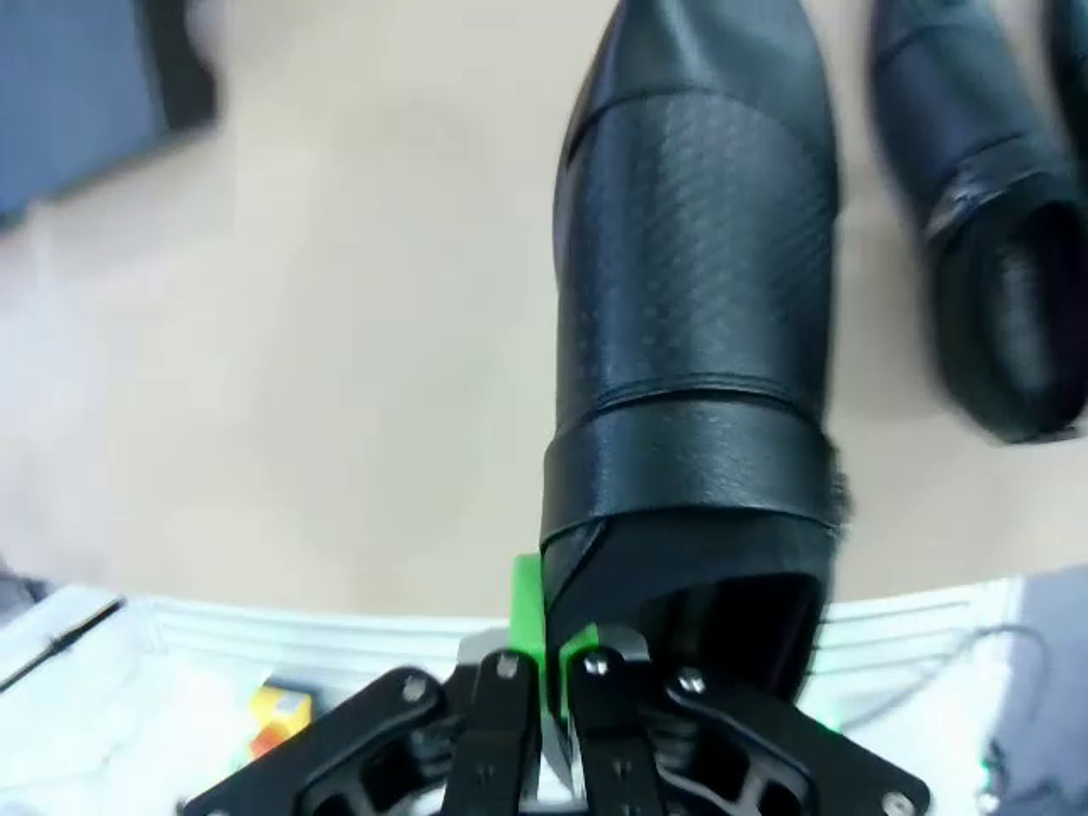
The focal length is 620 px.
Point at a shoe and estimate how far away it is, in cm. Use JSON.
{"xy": [692, 485], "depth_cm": 11.0}
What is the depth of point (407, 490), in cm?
38.0
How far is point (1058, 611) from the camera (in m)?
1.066
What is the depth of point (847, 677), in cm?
50.6
